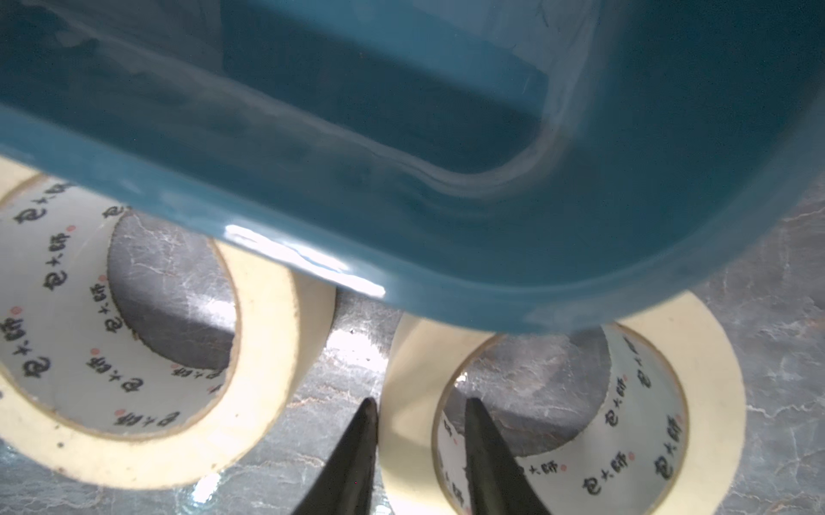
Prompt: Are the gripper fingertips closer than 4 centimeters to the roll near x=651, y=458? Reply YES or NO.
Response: NO.

